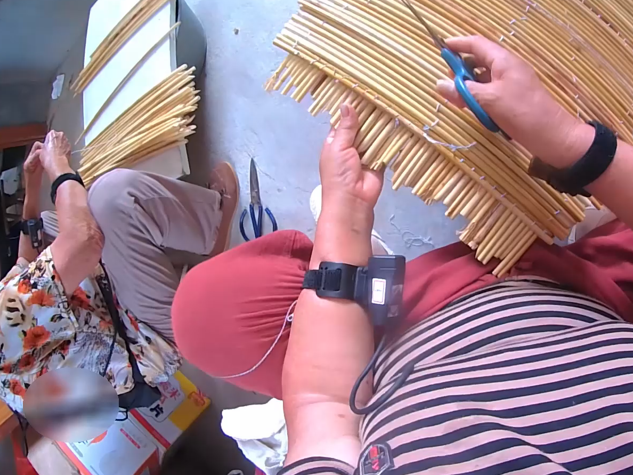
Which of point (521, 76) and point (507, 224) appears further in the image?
point (507, 224)

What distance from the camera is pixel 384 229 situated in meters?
0.687

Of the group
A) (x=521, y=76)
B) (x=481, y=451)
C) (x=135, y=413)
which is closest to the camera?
(x=481, y=451)

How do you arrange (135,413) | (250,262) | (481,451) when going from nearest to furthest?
(481,451) → (250,262) → (135,413)

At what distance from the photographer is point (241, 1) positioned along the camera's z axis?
2.362 ft

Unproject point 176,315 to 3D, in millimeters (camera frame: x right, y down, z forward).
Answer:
(-161, 83, 338)

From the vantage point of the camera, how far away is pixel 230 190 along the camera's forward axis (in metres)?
0.791

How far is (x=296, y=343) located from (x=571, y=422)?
0.260 meters

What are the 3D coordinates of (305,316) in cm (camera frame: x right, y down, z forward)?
(-1.3, 7.9, 32.9)

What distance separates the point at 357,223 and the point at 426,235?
0.367 metres

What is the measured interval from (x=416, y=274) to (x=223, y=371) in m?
0.257

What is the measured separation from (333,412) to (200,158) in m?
0.779

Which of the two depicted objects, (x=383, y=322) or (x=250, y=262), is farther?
(x=250, y=262)

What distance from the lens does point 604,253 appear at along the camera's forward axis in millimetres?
272

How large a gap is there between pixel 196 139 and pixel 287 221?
372 mm

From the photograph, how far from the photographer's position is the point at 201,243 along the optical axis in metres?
0.737

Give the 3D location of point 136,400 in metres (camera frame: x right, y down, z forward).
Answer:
(-0.417, 0.331, 0.571)

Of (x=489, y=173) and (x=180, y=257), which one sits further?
(x=180, y=257)

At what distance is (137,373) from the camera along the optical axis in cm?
57.2

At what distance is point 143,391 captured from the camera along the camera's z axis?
22.90 inches

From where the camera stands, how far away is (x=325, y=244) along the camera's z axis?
0.342 meters

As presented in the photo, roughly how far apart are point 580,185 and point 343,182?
0.228m

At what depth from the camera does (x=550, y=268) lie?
0.987ft
